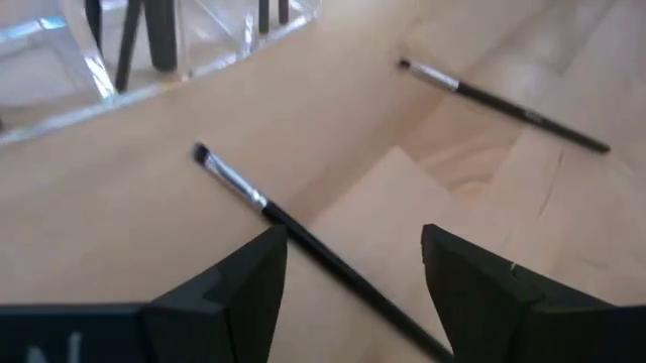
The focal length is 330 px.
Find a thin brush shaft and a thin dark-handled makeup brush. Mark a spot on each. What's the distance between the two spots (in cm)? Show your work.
Thin brush shaft: pixel (526, 115), depth ≈ 19.9 cm
Thin dark-handled makeup brush: pixel (427, 72), depth ≈ 19.8 cm
Offset across the image ≈ 6.6 cm
Depth offset = 19.9 - 19.8 = 0.1 cm
Straight-line distance = √(offset across the image² + depth offset²) = √(6.6² + 0.1²) = 6.6 cm
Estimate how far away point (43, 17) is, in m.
0.148
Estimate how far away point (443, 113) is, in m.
0.184
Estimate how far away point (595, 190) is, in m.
0.186
